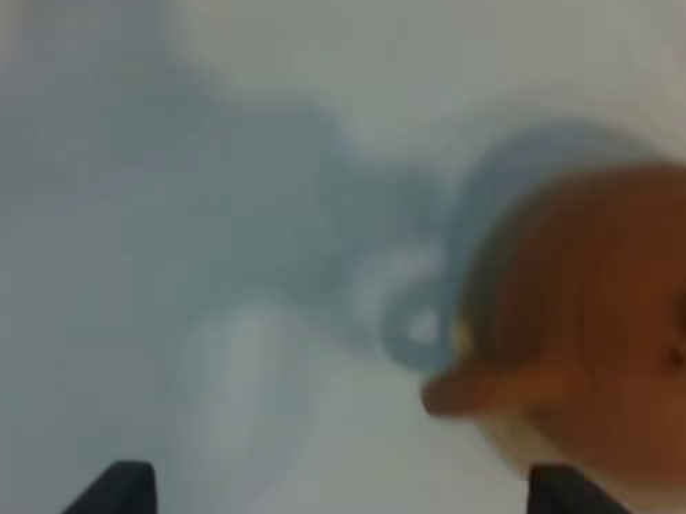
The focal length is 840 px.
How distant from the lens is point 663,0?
0.934 feet

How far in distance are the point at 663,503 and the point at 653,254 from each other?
9.1 centimetres

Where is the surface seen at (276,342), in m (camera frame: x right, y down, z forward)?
(-0.022, 0.028, 0.271)

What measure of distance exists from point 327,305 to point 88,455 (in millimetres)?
91

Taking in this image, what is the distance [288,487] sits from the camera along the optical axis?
0.876ft

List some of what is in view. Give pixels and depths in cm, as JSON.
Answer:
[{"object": "brown teapot", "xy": [630, 317], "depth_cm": 21.2}]

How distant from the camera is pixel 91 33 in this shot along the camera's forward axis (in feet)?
0.918

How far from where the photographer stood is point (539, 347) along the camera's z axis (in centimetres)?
22.1

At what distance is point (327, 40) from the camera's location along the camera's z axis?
281 millimetres

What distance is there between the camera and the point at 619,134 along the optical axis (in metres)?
0.280

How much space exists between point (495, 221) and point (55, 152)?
146mm

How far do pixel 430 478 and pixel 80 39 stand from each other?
7.24 inches

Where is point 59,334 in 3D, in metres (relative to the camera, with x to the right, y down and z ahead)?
(-0.093, 0.025, 0.272)

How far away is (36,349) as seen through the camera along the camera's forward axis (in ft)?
0.891

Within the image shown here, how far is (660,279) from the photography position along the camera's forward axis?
8.39 inches
